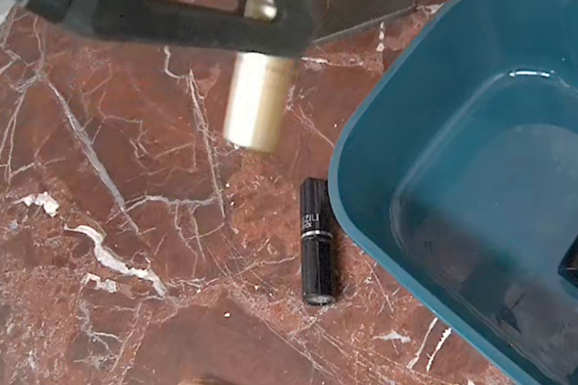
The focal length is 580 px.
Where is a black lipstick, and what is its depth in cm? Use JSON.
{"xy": [317, 240], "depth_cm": 35.2}
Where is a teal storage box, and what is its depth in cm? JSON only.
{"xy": [481, 127], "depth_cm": 35.0}
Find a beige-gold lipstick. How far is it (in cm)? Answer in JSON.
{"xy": [255, 102], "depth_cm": 20.8}
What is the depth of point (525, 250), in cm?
31.6
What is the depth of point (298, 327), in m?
0.357
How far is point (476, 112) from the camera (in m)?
0.354
